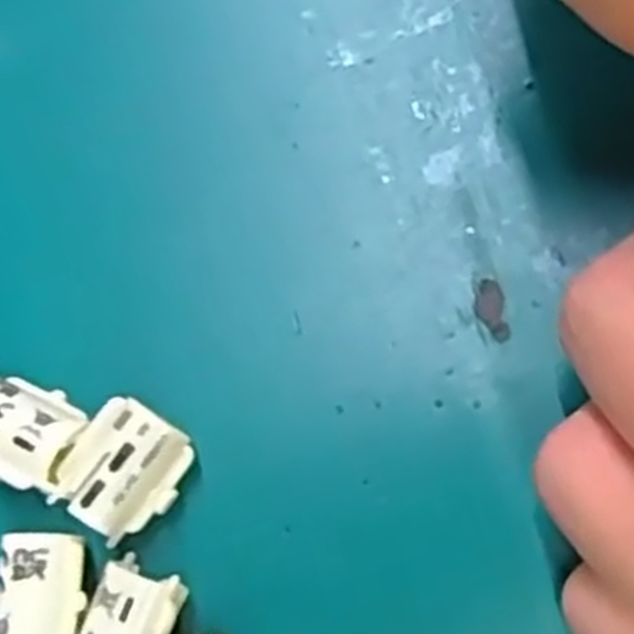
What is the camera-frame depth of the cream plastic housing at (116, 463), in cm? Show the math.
Edges: (164, 418), (80, 522)
Actual size across the view ≈ 2.4 cm
Size in the image = √((164 - 80)² + (522 - 418)²) = 134 px
Focal length ≈ 1060 px
Depth = focal length × actual size / size in the image = 1060 × 2.4 / 134 = 19.0 cm
